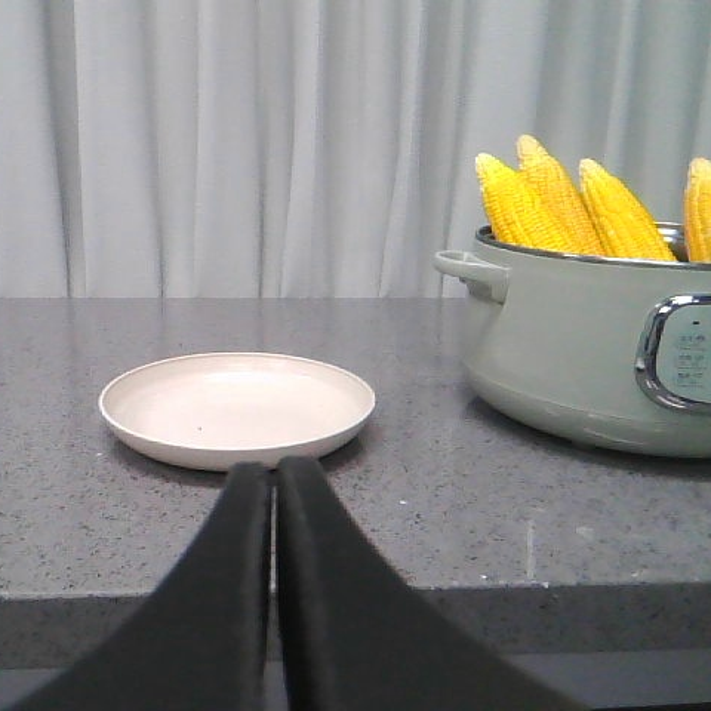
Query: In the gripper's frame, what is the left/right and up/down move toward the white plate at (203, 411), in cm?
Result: You'd move 4.5 centimeters to the left and 19.2 centimeters down.
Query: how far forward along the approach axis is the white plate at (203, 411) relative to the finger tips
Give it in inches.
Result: It's 15.2 inches.
